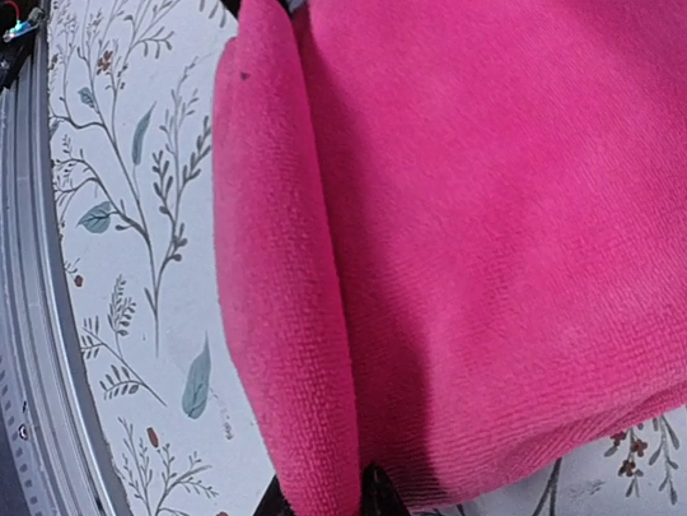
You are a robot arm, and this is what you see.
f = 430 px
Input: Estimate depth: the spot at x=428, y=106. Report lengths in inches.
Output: 3.7
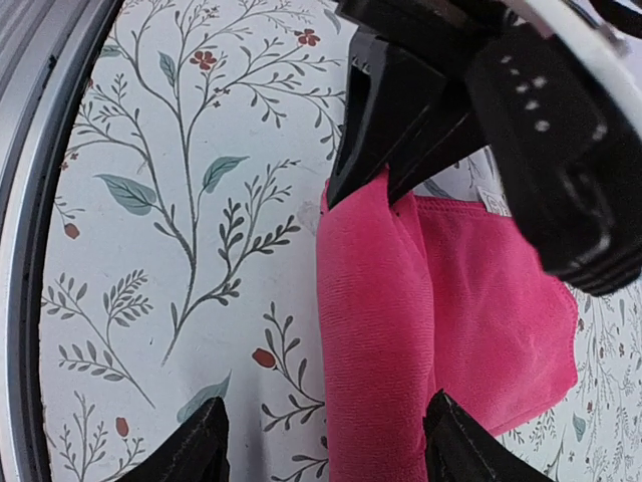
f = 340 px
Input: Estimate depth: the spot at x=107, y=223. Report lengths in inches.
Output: 5.2
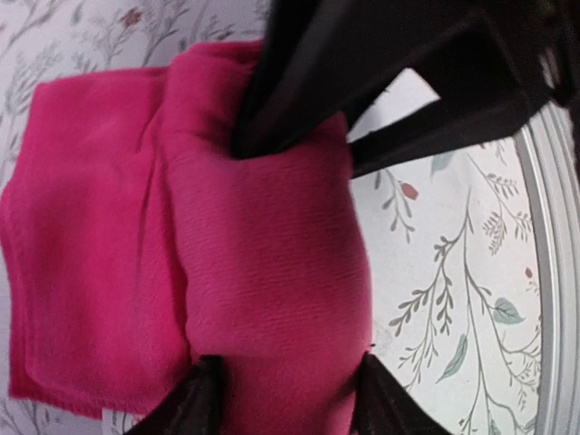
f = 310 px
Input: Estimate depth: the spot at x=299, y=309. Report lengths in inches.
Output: 2.9
